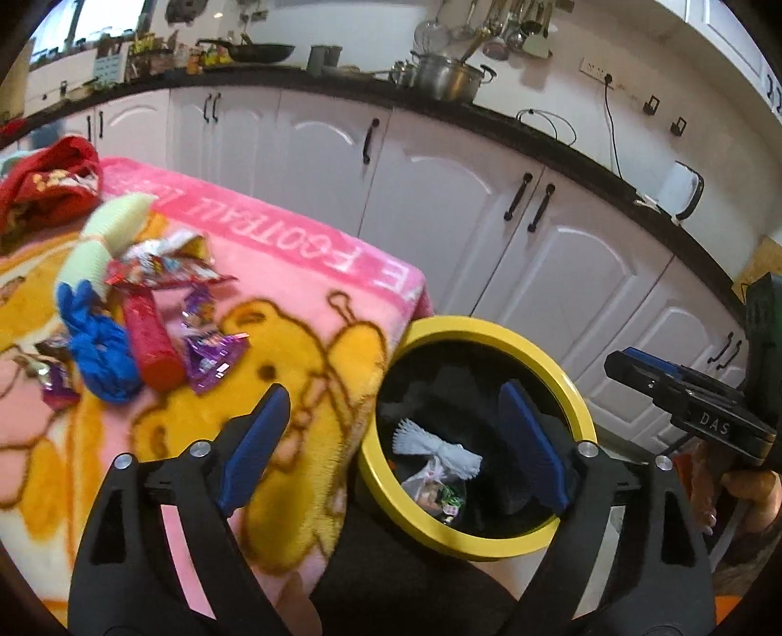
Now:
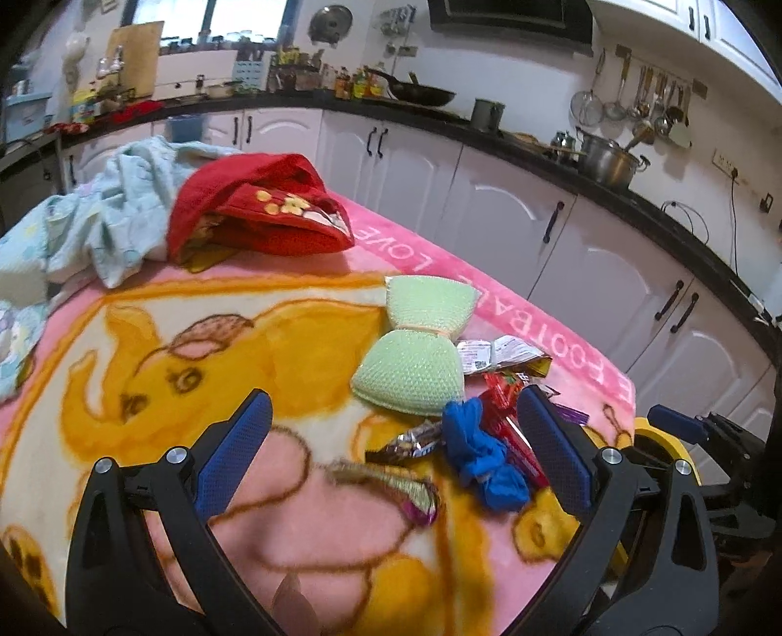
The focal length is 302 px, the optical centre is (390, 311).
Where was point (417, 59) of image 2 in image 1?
[267, 22]
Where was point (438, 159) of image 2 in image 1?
[261, 109]
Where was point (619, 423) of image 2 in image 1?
[356, 312]
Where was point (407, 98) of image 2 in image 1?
[244, 59]
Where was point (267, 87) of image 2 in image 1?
[124, 79]
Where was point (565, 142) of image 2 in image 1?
[403, 70]
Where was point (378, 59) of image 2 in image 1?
[229, 29]
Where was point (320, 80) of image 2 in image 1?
[174, 60]
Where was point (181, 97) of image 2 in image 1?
[46, 108]
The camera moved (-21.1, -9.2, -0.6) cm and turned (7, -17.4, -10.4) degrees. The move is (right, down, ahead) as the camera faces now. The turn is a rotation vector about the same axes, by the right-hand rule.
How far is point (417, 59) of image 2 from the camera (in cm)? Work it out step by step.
In image 1: (267, 22)
Lens distortion: too large to triangulate
Depth ≈ 132.3 cm
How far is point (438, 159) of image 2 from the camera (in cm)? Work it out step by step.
In image 1: (261, 109)
Lens distortion: too large to triangulate
Depth ≈ 92.4 cm
